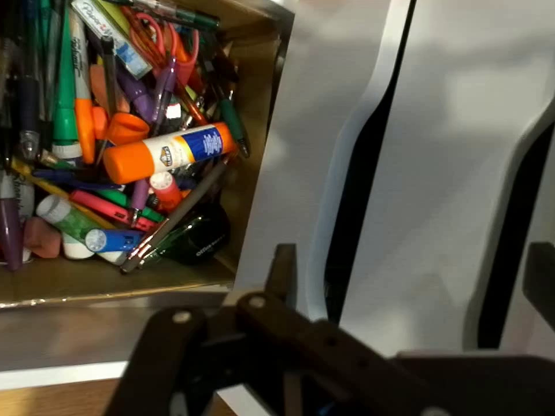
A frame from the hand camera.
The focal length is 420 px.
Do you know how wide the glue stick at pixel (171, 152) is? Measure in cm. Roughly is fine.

About 3cm.

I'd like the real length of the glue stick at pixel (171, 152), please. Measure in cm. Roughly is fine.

About 10cm.

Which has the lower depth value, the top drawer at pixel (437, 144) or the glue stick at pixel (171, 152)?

The top drawer.

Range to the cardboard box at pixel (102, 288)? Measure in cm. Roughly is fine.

About 32cm.

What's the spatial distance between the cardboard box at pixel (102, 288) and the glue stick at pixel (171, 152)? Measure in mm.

About 114mm.

